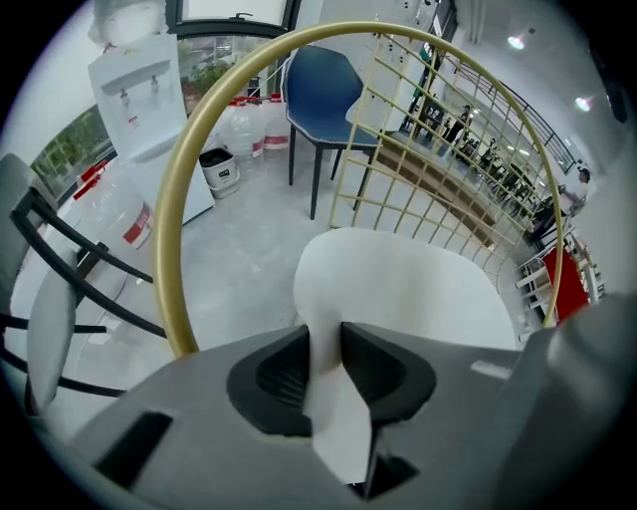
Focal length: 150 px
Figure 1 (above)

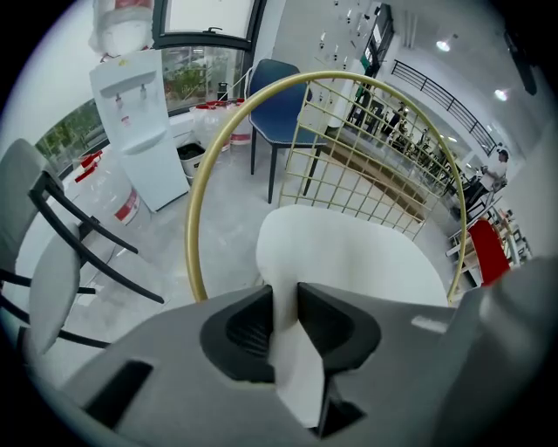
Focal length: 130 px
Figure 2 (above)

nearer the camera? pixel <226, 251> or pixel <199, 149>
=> pixel <226, 251>
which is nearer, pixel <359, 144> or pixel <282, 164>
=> pixel <282, 164>
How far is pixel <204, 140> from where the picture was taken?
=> 0.768 m
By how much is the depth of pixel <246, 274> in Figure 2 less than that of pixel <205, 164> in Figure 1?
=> 0.098 m
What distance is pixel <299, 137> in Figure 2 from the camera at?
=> 0.660 m
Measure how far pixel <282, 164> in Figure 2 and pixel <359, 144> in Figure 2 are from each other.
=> 1.463 m
